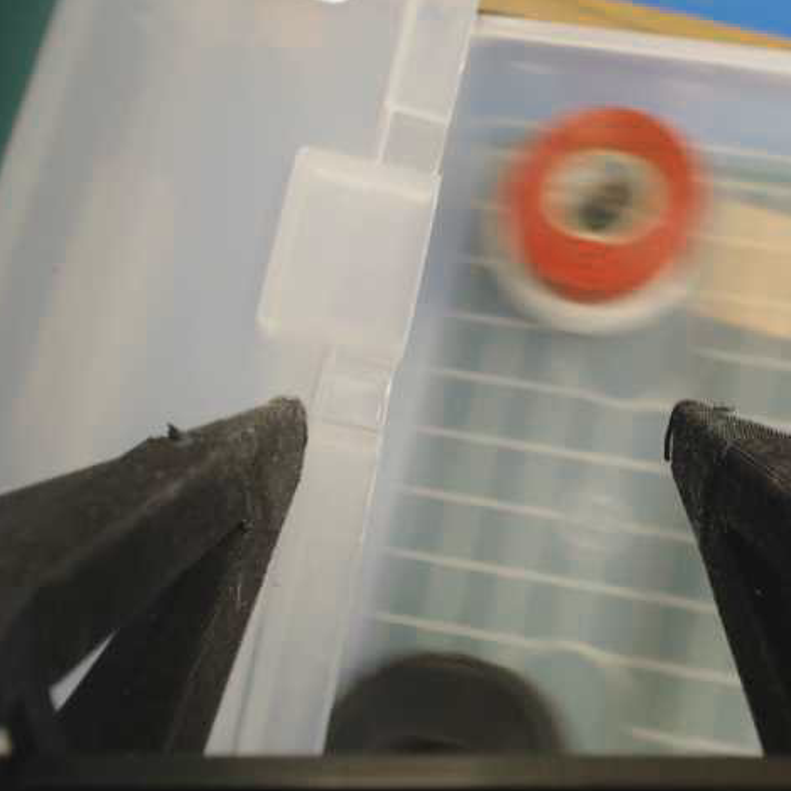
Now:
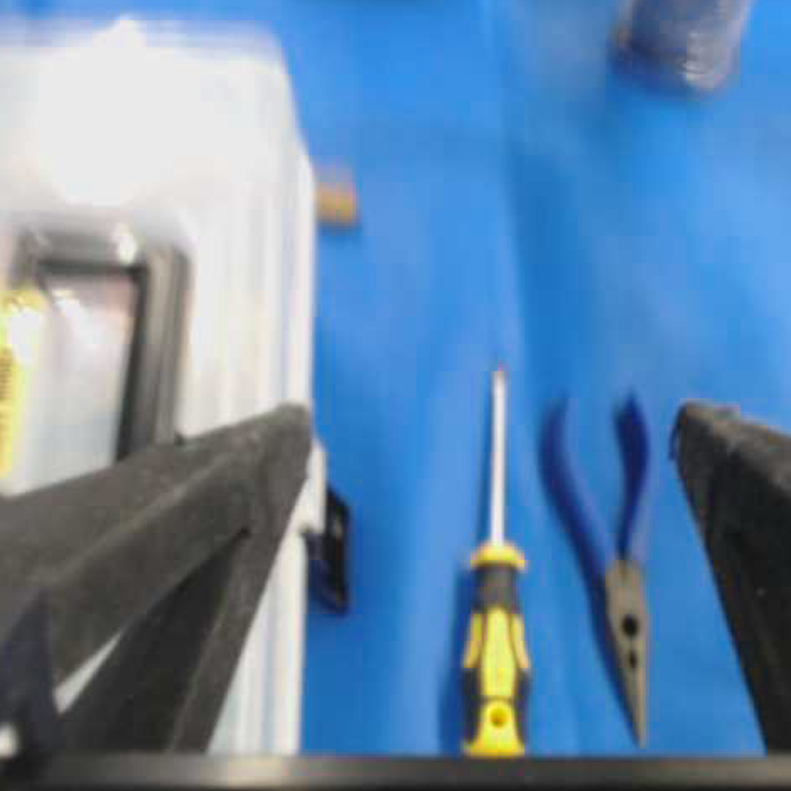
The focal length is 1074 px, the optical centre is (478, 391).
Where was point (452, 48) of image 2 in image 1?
out of view
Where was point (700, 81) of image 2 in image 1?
out of view
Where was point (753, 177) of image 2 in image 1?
out of view
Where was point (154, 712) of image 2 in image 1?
on the gripper
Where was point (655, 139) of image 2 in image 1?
out of view
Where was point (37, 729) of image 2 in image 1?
on the gripper
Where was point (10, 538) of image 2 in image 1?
on the gripper
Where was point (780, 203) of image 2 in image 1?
out of view
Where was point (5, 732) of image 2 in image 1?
on the gripper
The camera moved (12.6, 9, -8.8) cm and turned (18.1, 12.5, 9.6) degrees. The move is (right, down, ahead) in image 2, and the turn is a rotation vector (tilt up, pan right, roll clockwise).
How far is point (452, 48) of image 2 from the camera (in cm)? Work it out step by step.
Match in image 1: out of view, so can't triangulate
Estimated depth ≈ 56.6 cm
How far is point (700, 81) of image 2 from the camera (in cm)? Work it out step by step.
Match in image 1: out of view, so can't triangulate
Estimated depth ≈ 56.9 cm
